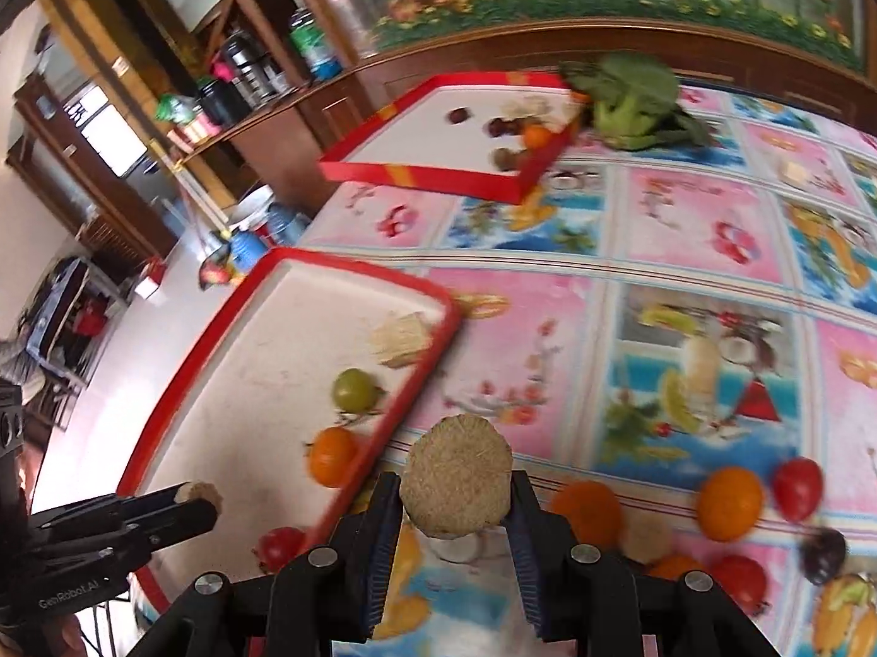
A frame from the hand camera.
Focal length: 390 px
What's the grasp width for the green fruit @ [353, 391]?
~2.9 centimetres
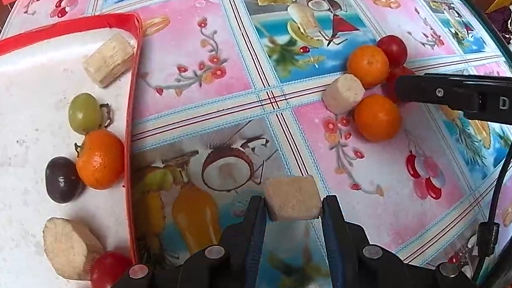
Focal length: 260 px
What's the grasp width for the beige block @ [292, 198]?
~2.5 centimetres
